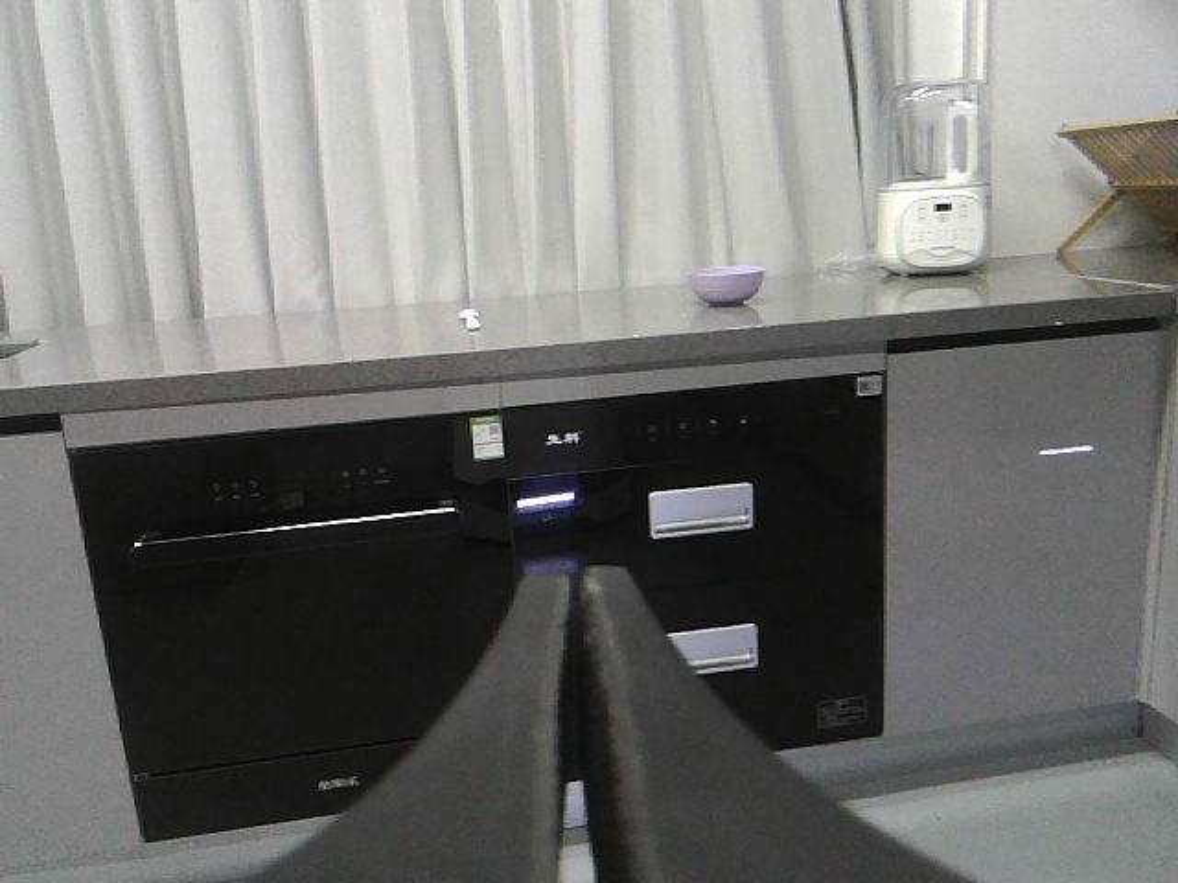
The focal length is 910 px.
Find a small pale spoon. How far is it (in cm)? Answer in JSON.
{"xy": [473, 319], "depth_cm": 152.9}
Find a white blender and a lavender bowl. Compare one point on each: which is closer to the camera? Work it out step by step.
White blender: at (934, 155), depth ~ 178.7 cm
Lavender bowl: at (727, 284), depth ~ 151.6 cm
Compare the depths: 151.6 < 178.7
Closer: lavender bowl
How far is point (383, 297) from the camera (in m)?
1.894
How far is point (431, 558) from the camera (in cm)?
134.1
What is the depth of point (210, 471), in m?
1.264
